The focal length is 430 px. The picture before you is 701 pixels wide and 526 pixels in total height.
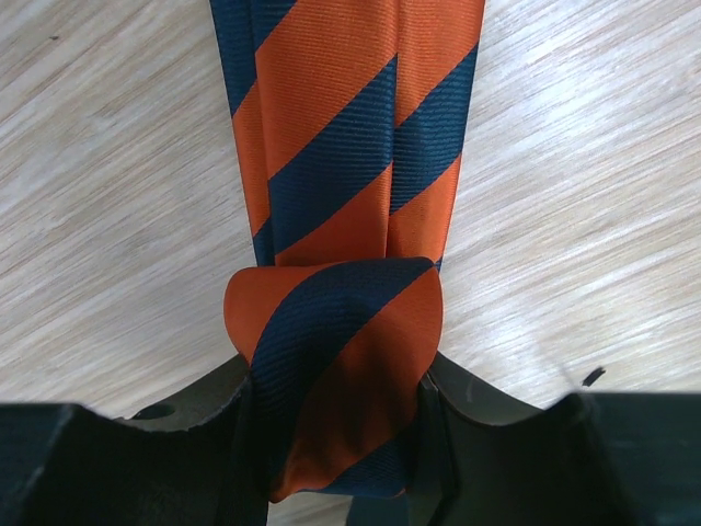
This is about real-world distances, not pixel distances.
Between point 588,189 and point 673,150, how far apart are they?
24 mm

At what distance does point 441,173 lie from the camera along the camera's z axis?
4.11 inches

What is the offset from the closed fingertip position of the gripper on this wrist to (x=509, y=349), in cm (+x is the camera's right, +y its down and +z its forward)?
(6.4, 1.4, 1.4)

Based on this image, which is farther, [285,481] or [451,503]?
[285,481]

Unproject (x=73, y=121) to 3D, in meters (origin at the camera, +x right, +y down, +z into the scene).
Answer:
(-0.074, -0.039, 0.114)

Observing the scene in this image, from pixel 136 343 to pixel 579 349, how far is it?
167mm

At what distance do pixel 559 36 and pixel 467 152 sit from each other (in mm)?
35

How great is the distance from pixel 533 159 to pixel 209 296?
0.111 m

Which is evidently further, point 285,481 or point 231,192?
point 231,192

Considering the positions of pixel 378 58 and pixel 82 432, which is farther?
pixel 378 58

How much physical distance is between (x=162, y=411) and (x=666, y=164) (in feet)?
0.477

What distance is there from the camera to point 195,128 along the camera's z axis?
11.6cm

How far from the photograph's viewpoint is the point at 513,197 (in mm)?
129

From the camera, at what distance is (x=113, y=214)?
5.08 inches

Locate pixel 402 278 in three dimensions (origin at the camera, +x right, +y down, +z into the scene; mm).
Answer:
(11, 3, 96)

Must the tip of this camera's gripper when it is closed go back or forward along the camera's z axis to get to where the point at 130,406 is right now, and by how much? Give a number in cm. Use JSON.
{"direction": "forward", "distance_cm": 2.7}

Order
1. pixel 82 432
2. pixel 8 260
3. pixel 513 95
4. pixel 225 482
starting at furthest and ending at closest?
1. pixel 8 260
2. pixel 513 95
3. pixel 225 482
4. pixel 82 432

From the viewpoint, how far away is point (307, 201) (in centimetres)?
10.2

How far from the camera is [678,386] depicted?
0.177 metres

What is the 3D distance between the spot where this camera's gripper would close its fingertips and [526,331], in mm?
69

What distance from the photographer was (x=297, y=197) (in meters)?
0.102

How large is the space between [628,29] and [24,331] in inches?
8.23

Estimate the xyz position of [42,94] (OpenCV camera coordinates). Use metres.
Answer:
(-0.080, -0.044, 0.110)

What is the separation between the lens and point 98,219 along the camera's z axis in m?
0.130

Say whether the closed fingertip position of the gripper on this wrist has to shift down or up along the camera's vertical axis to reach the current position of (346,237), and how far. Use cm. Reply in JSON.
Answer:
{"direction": "up", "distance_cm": 2.5}

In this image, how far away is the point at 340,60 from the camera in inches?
3.48

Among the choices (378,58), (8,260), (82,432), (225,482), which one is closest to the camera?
(82,432)
